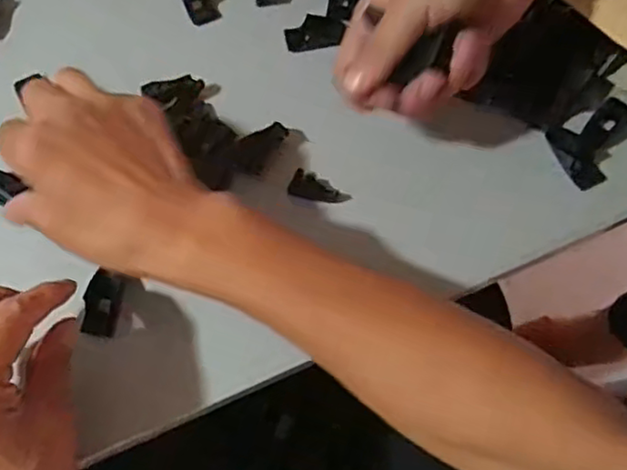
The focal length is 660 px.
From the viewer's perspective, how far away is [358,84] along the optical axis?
349 millimetres

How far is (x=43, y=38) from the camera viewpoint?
446 millimetres

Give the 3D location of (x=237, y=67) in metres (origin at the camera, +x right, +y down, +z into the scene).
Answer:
(-0.051, -0.112, 0.443)

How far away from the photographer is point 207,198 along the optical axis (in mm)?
309

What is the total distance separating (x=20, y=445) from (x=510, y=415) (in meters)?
0.210

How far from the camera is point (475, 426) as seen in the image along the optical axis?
0.988 feet

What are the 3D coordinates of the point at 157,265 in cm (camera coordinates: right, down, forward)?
(-7.2, 1.4, 30.5)

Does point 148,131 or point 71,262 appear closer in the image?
point 148,131

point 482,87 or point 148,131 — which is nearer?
point 148,131

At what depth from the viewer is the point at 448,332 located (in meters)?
0.301

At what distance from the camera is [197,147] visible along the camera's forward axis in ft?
1.328

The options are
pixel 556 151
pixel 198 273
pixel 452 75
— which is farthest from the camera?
pixel 556 151

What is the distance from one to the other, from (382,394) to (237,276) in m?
0.088

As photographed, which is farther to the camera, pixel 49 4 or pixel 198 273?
pixel 49 4

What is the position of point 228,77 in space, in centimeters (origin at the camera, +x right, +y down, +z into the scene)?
(-5.7, -10.5, 44.1)

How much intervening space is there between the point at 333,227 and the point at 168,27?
0.613ft

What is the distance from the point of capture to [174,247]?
302 mm

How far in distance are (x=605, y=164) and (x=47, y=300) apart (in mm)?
339

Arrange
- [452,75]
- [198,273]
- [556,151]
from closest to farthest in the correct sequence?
1. [198,273]
2. [452,75]
3. [556,151]

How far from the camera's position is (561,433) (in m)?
0.280

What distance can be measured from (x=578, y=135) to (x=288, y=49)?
195 millimetres

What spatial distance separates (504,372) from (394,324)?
0.051m

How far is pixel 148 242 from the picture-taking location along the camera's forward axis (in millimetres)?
303
